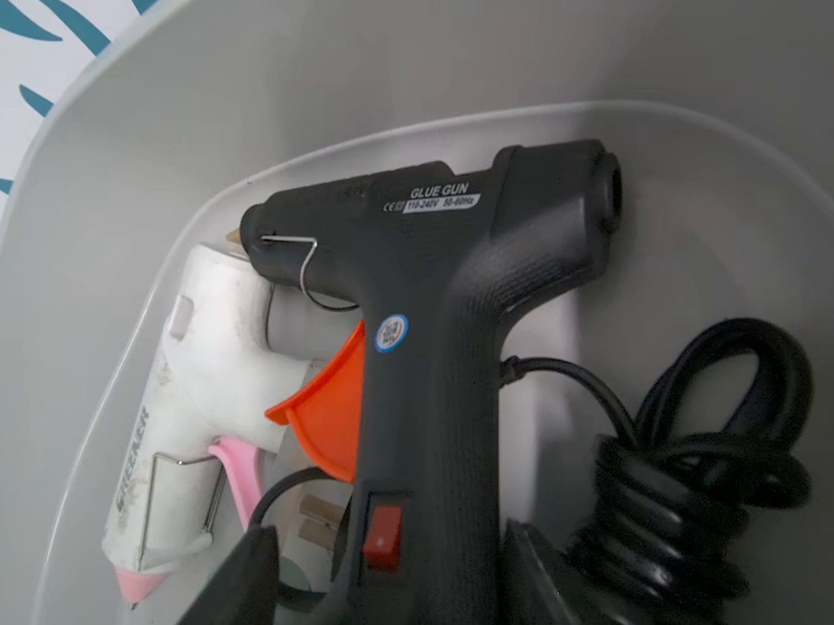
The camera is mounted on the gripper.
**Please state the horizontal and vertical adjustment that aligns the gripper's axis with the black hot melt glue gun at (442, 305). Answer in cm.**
right 1.3, then up 3.4

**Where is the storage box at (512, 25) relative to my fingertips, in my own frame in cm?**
right 3.2, then up 9.1, then forward 6.9

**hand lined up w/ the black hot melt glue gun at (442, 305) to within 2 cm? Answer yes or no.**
No.

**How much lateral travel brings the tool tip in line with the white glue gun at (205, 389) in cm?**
left 7.6

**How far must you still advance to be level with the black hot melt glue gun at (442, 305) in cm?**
3.5

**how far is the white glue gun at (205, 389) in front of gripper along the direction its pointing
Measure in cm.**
8.8

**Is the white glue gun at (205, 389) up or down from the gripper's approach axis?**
down

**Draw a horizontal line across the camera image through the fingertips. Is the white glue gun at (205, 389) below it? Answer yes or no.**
No.

